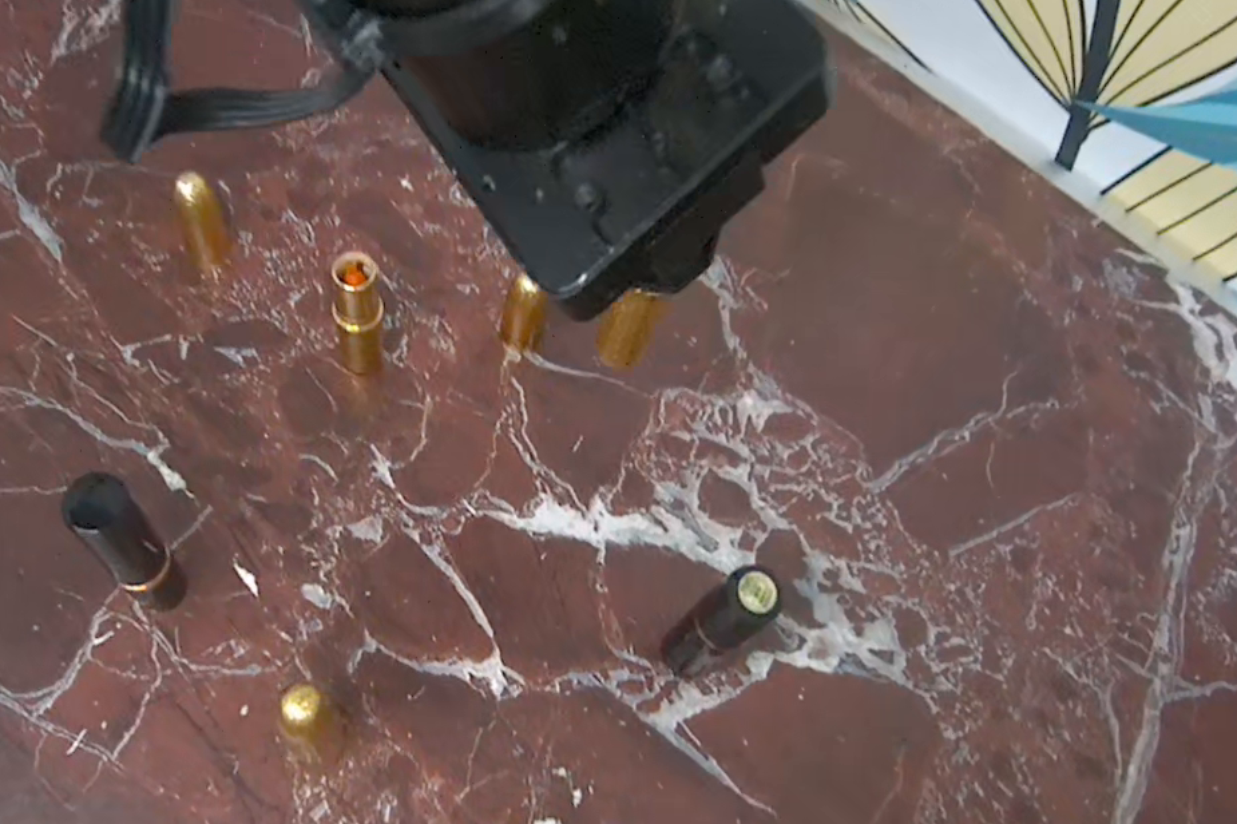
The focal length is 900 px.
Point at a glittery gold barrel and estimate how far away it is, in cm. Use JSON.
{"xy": [353, 278], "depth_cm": 34.2}
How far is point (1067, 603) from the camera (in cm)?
38.0
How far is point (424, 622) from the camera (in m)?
0.35
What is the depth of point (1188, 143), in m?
0.45
